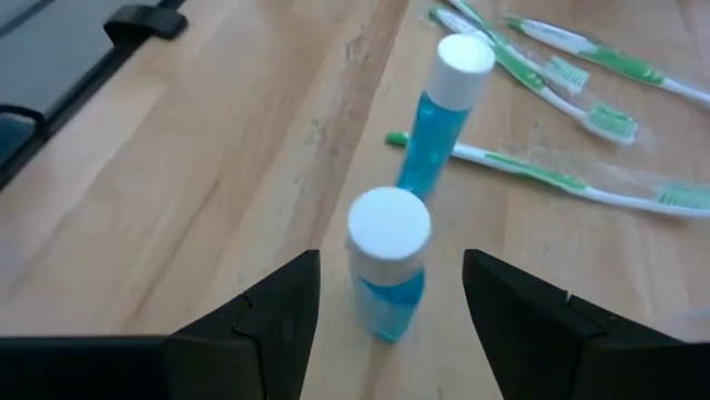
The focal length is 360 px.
Along the viewing direction, how far away is pixel (517, 182)? -> 21.3 cm from the camera.
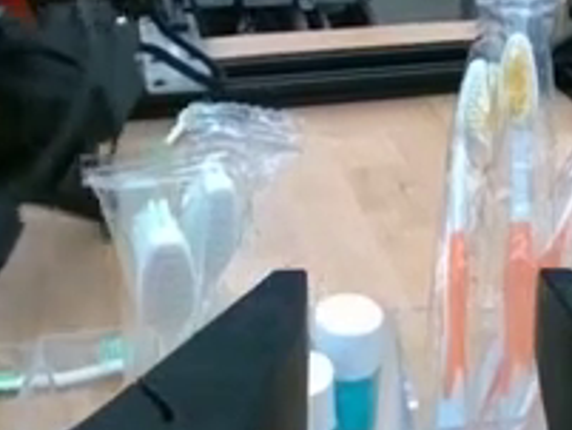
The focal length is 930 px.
Along the viewing direction, how far away is pixel (157, 95)? -> 69.5 cm from the camera.
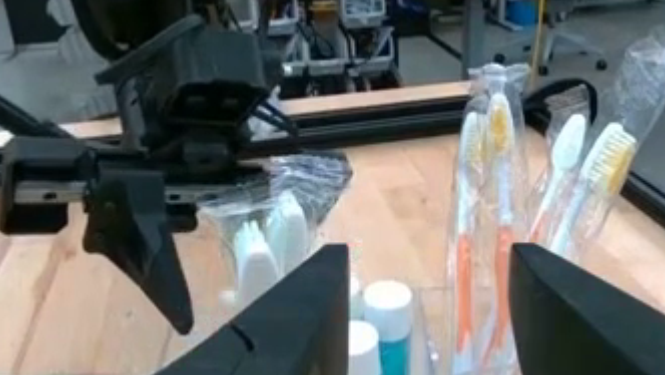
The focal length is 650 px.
Along the viewing direction, how far away is pixel (507, 5)? -> 379.7 cm from the camera.
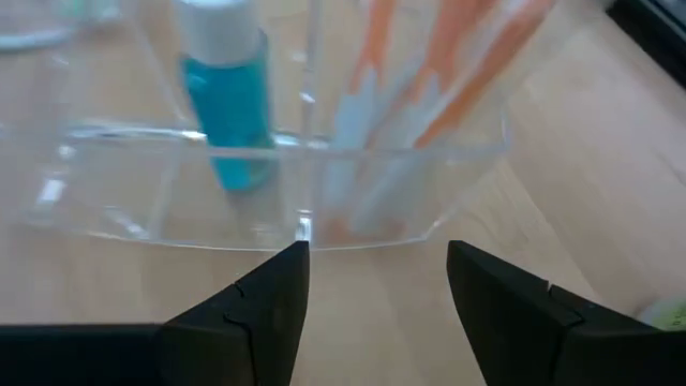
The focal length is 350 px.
Along the viewing direction, how far away is pixel (60, 272)? -> 14.1 cm from the camera.
